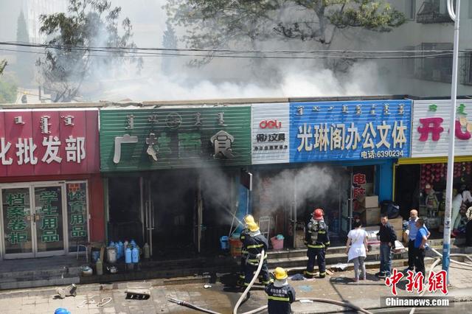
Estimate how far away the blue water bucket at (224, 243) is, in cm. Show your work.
Edges: (224, 235), (224, 250)
Actual size ≈ 38.3 cm
Size in pixels = 250 − 235 = 15 px
Focal length ≈ 630 px
Depth = focal length × actual size / size in pixels = 630 × 38.3 / 15 = 1608.6 cm
